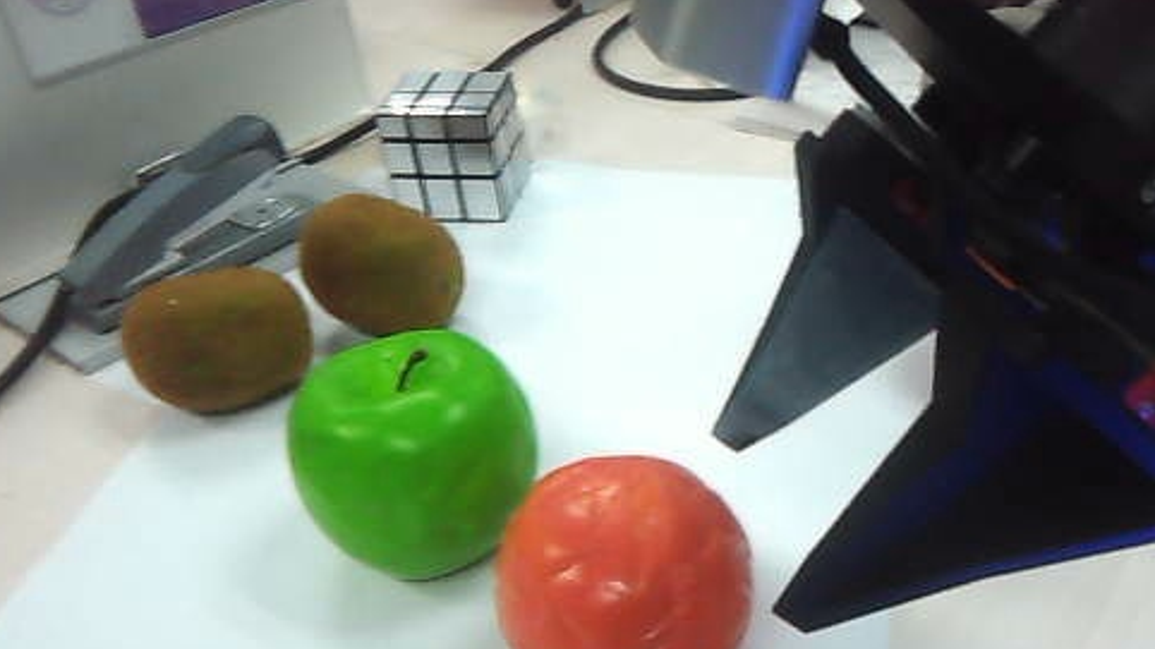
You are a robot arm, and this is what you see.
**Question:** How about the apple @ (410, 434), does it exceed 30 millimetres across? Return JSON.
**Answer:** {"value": true}

